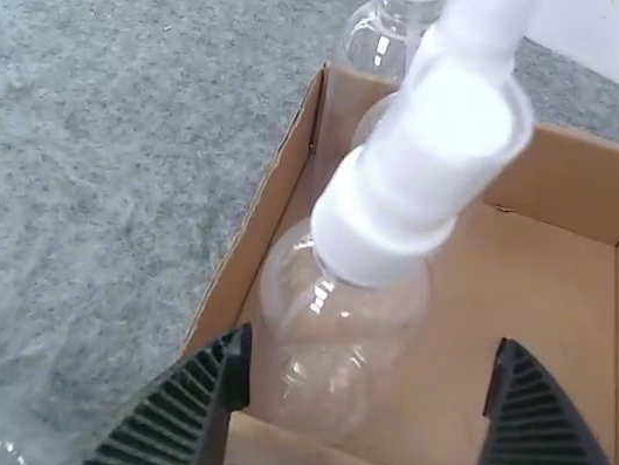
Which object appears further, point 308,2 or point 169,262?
point 308,2

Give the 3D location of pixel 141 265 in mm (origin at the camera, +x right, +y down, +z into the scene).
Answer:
(-82, 16, 256)

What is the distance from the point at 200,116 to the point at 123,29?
84 millimetres

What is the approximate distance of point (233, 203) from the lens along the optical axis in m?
0.278

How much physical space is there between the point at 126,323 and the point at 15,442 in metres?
0.062

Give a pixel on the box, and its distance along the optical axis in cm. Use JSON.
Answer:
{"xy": [577, 281], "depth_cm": 28.1}

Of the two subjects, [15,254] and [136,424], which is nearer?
[136,424]

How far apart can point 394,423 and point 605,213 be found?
155mm

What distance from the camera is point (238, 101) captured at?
31.4 centimetres

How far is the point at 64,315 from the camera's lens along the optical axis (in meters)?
0.239

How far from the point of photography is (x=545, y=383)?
0.103 metres

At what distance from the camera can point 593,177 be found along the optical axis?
0.873 feet

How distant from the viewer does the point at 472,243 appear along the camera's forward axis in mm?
285

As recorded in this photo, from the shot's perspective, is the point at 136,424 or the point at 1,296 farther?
the point at 1,296

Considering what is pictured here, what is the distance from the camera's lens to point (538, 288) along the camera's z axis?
0.277 metres

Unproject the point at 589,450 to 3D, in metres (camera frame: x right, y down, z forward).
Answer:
(0.045, 0.035, 0.087)

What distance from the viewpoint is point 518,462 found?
0.086m

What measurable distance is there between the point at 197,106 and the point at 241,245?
126mm
